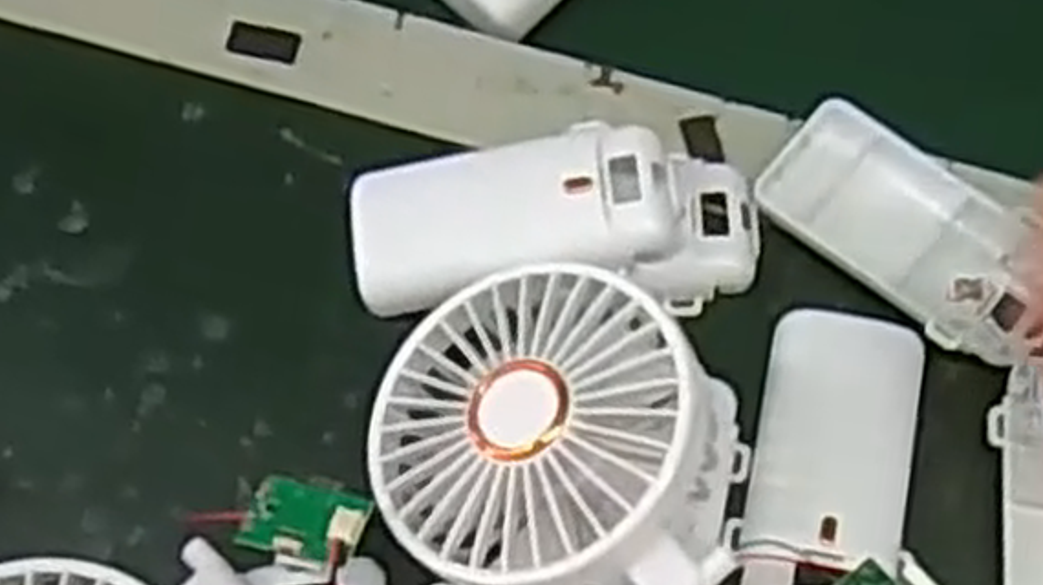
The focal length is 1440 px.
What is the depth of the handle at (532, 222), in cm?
41.6
